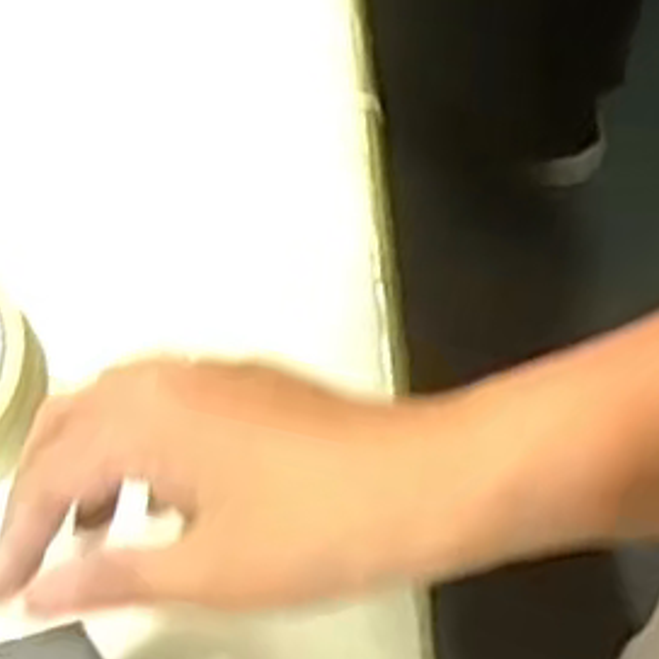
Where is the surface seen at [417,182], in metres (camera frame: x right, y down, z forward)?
(0.078, -0.130, 1.332)

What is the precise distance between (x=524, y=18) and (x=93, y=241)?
1.665 feet

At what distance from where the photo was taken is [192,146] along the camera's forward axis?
0.73m

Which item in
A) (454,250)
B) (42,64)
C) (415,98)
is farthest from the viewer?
(454,250)

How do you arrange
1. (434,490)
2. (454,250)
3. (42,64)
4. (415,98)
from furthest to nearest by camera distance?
(454,250), (415,98), (42,64), (434,490)

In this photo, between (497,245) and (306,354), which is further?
(497,245)

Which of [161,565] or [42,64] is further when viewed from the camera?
[42,64]

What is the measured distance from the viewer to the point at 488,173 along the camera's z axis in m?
1.35

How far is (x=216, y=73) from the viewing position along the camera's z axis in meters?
0.72

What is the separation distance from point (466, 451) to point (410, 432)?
0.048ft

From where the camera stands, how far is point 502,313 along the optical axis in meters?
1.38

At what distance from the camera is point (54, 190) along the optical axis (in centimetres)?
71.9

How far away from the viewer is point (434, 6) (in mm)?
1103

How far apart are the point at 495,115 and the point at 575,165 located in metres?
0.14

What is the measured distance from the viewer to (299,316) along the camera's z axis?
29.63 inches

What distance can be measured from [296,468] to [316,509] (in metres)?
0.01

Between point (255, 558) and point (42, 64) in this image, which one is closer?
point (255, 558)

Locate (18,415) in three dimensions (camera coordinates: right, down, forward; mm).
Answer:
(-101, 28, 481)

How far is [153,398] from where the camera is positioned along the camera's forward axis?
1.206ft

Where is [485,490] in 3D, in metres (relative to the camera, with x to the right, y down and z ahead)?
(0.036, 0.038, 0.353)

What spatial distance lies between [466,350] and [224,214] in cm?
67.5

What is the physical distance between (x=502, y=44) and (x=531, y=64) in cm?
4.5

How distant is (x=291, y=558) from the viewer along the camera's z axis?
362mm
